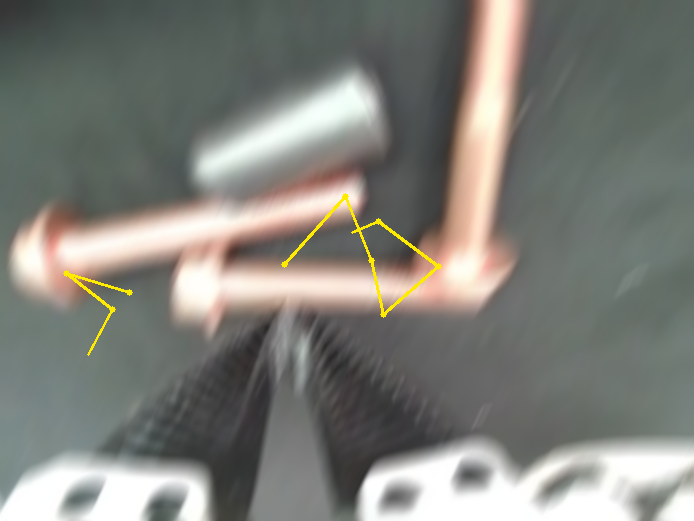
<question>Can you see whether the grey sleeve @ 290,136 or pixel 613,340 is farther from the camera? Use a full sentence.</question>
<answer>As for the grey sleeve @ 290,136 and pixel 613,340, the farther away is pixel 613,340.</answer>
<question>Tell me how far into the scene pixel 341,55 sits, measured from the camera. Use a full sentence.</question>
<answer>The estimated depth of pixel 341,55 from the camera is 10.2 cm.</answer>
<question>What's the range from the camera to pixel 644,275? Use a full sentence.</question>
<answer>The depth of pixel 644,275 is 12.9 cm.</answer>
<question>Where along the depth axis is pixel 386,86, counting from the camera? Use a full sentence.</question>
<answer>Pixel 386,86 lies at roughly 10.5 cm from the camera.</answer>
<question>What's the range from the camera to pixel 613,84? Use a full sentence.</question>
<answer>Relative to the camera, pixel 613,84 sits at a depth of 10.2 cm.</answer>
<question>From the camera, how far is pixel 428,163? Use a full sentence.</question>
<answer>Pixel 428,163 has a depth from the camera of 11.5 cm.</answer>
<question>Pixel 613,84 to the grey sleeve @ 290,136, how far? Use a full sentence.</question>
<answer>Pixel 613,84 and the grey sleeve @ 290,136 sit about 6.8 cm from each other.</answer>
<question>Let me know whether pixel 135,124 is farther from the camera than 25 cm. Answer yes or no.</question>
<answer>no</answer>
